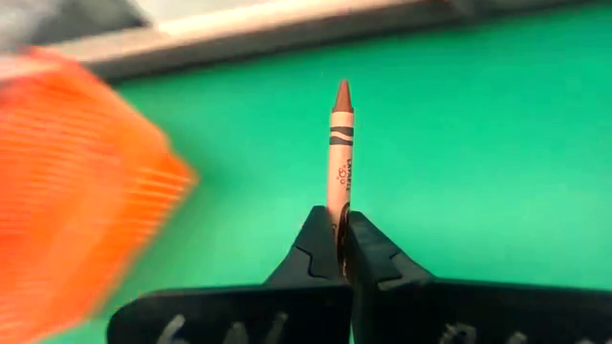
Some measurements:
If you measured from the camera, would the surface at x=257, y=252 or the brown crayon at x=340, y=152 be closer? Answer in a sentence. For the surface at x=257, y=252 versus the brown crayon at x=340, y=152, closer to the camera is the brown crayon at x=340, y=152.
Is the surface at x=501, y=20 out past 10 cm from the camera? yes
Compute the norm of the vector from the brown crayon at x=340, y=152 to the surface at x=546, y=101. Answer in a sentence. The Euclidean distance from the brown crayon at x=340, y=152 to the surface at x=546, y=101 measures 12.9 cm.
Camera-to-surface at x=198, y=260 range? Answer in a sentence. The distance from the camera to the surface at x=198, y=260 is 19.5 cm.
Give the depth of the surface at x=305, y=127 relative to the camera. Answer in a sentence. As far as I can tell, the surface at x=305, y=127 is 19.6 cm from the camera.
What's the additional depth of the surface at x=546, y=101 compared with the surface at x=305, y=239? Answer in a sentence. Relative to the camera, the surface at x=546, y=101 is deeper than the surface at x=305, y=239 by 7.8 cm.
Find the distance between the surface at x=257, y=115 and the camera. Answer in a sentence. The surface at x=257, y=115 sits 20.9 cm from the camera.
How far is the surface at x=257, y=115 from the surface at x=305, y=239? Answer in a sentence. The vector from the surface at x=257, y=115 to the surface at x=305, y=239 has a length of 14.4 cm.
